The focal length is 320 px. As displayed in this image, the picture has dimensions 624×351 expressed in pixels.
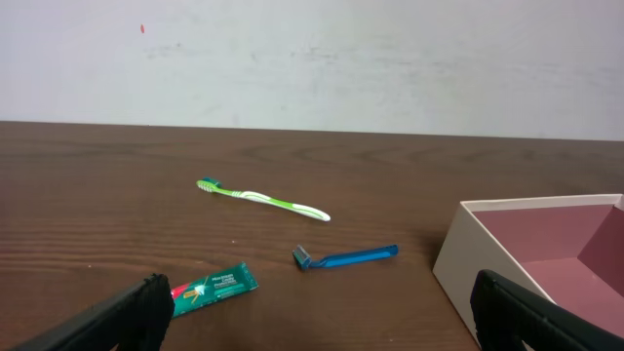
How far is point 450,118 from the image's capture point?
0.650 meters

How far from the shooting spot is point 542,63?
60.7 cm

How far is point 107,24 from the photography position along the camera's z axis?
49.7 centimetres

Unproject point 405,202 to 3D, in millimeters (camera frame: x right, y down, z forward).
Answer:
(126, 36, 443)

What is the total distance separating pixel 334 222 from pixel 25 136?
53.3cm

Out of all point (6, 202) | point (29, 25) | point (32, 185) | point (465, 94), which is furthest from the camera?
point (465, 94)

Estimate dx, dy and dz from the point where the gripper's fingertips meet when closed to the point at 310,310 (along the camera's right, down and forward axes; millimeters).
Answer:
(-3, 87, 189)

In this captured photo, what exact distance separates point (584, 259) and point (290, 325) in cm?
34.5

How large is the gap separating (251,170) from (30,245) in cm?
26.5

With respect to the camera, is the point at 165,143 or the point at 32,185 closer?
the point at 32,185

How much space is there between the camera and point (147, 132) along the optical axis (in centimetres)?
56.6

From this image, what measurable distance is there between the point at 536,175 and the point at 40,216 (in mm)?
722

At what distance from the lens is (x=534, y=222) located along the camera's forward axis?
0.316m

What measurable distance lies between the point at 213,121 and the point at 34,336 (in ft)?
1.390

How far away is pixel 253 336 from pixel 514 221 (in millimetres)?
266

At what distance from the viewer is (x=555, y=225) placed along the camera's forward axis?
1.065 ft

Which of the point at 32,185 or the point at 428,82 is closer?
the point at 32,185

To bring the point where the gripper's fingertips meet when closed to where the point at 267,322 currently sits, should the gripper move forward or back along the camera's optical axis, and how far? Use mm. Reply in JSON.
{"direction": "forward", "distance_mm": 175}

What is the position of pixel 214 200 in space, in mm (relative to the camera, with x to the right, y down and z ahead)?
(-131, 31, 412)

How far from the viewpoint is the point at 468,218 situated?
0.895 feet

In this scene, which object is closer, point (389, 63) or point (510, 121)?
point (389, 63)

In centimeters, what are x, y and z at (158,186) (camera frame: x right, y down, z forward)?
(-21.2, 1.4, 42.8)

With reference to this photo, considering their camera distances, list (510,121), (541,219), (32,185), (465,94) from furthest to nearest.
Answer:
(510,121) > (465,94) > (32,185) > (541,219)

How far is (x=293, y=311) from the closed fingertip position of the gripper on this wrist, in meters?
0.206

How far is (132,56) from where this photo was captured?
1.720 feet

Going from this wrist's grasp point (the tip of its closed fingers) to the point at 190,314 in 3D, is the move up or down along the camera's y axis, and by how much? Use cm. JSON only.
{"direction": "down", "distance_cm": 8.5}

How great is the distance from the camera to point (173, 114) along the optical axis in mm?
585
